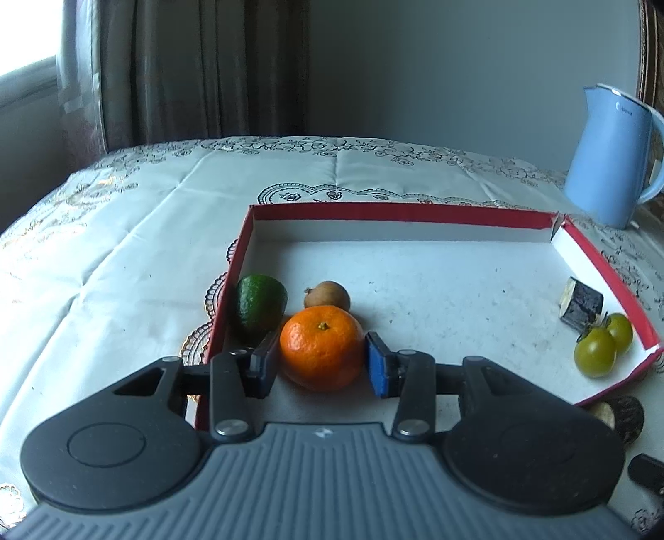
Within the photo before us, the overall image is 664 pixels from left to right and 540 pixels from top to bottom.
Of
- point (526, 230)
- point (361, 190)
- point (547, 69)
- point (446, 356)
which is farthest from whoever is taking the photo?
point (547, 69)

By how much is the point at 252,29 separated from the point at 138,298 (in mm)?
1037

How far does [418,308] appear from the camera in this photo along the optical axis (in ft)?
0.649

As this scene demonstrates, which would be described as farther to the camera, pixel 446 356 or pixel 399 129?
pixel 399 129

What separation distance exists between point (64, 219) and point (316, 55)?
1.083 m

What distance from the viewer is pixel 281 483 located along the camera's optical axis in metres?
0.045

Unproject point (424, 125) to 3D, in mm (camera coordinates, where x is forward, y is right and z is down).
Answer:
(1007, 365, -504)

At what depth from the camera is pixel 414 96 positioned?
962 mm

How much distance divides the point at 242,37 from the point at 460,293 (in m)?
0.902

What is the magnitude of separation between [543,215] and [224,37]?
86.2 cm

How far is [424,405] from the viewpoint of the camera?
6.9 centimetres

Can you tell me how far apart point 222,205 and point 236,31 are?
0.719m

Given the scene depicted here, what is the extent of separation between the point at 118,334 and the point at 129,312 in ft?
0.065

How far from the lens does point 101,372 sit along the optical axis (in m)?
0.143

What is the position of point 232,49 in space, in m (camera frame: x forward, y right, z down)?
(0.697, -0.262, -0.609)

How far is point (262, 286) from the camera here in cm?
16.8

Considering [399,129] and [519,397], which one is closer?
[519,397]

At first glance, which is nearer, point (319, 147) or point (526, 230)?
point (526, 230)

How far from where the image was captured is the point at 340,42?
94.7cm

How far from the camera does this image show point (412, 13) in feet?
2.589

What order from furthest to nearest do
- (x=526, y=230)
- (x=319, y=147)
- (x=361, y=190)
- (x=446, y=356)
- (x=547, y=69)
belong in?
(x=547, y=69) > (x=319, y=147) > (x=361, y=190) > (x=526, y=230) > (x=446, y=356)

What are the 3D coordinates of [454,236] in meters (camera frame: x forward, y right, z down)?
(0.260, 0.116, -0.024)

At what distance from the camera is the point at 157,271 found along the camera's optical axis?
0.724 ft
